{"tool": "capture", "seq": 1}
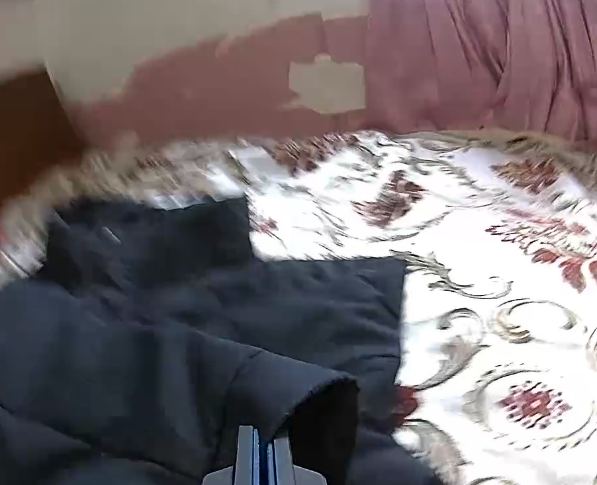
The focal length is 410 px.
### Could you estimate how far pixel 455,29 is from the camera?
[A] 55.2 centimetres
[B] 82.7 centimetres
[B] 82.7 centimetres

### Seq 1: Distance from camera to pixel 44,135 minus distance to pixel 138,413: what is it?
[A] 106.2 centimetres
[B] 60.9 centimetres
[A] 106.2 centimetres

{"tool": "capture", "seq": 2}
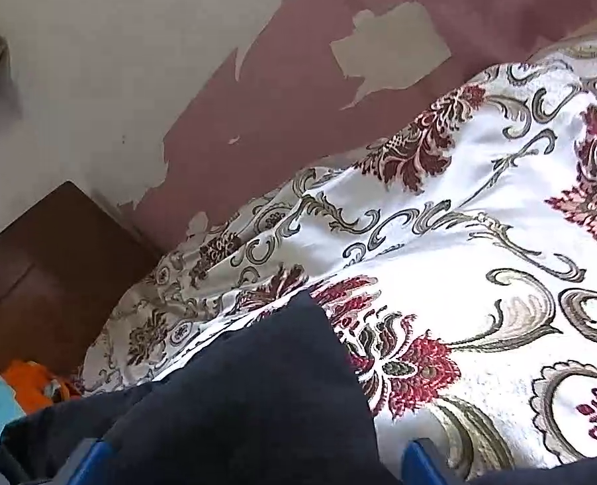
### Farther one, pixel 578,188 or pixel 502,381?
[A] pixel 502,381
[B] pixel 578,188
[B] pixel 578,188

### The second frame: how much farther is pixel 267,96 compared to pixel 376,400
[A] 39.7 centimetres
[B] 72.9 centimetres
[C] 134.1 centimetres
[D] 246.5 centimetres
[B] 72.9 centimetres

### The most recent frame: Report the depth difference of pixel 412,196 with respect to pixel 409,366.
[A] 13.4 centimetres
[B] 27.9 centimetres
[B] 27.9 centimetres

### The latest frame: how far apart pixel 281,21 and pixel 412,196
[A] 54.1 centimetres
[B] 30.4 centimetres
[A] 54.1 centimetres

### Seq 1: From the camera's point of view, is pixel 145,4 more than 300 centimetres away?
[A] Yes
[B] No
[B] No

